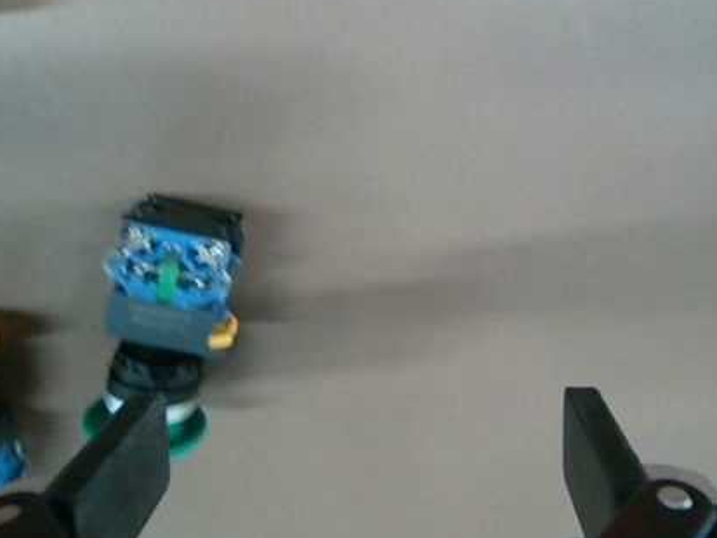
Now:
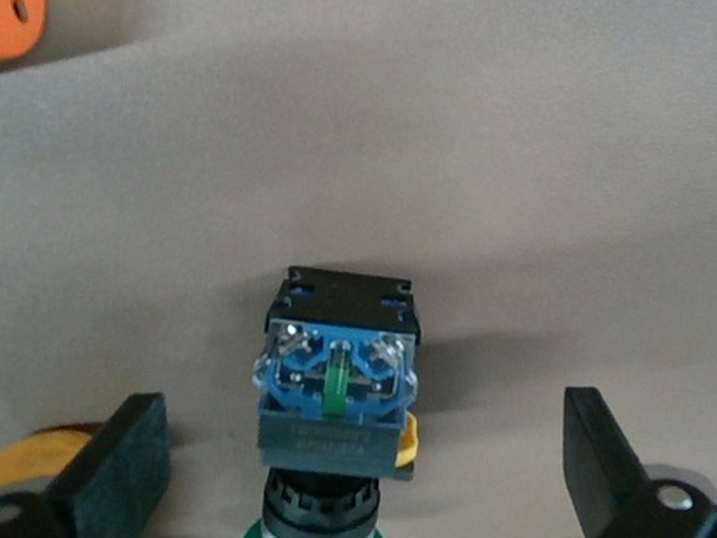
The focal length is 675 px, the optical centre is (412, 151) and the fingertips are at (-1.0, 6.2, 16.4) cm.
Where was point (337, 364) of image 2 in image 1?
[169, 261]
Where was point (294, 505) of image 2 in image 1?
[129, 370]
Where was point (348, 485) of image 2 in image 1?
[173, 359]
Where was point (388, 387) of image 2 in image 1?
[208, 284]
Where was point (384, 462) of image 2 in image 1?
[201, 341]
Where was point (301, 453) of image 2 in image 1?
[136, 328]
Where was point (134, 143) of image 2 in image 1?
[36, 84]
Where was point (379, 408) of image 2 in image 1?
[200, 299]
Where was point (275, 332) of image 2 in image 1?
[125, 233]
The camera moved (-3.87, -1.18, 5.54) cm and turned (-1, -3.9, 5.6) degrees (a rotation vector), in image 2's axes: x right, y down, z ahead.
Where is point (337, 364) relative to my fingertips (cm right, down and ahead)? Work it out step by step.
Match in image 1: (169, 261)
Lens distortion: small
Without the rotation = (169, 261) rotated by (1, 3.9, -5.6) degrees = (231, 267)
Shift in x = 231 - 337 = -106 px
Pixels from centre = 231 - 412 = -181 px
Depth = (focal length · move right - pixels from centre · move ahead) / shift = (675 · (-3.87) - (-181) · 5.54) / (-106) = (-2612.25 - (-1002.74)) / (-106) = -1609.51 / (-106) = 15.2 cm
Right of the camera = (x - centre x) · depth / focal length = (337 - 412) · 15.2 / 675 = -1.7 cm
Down from the camera = (y - centre y) · depth / focal length = (364 - 151) · 15.2 / 675 = 4.8 cm
Offset = (right, down, depth) - fingertips = (-1.7, 4.8, 15.2) - (-1.0, 6.2, 16.4) = (-0.7, -1.4, -1.2) cm
Would closing now pinch that exact spot? maybe
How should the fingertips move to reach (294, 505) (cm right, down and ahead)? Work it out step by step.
Match in image 1: (129, 370)
Lens distortion: small
Without the rotation = (129, 370) rotated by (1, 3.9, -5.6) degrees = (204, 375)
Shift in y = 375 - 505 = -130 px
Pixels from centre = 375 - 151 = 224 px
Depth = (focal length · move down - pixels from centre · move ahead) / shift = (675 · (-1.18) - 224 · 5.54) / (-130) = (-796.5 - 1240.96) / (-130) = -2037.46 / (-130) = 15.7 cm
Right of the camera = (x - centre x) · depth / focal length = (294 - 412) · 15.7 / 675 = -2.7 cm
Down from the camera = (y - centre y) · depth / focal length = (505 - 151) · 15.7 / 675 = 8.2 cm
Offset = (right, down, depth) - fingertips = (-2.7, 8.2, 15.7) - (-1.0, 6.2, 16.4) = (-1.7, 2.0, -0.7) cm
Would closing now pinch that exact spot? no
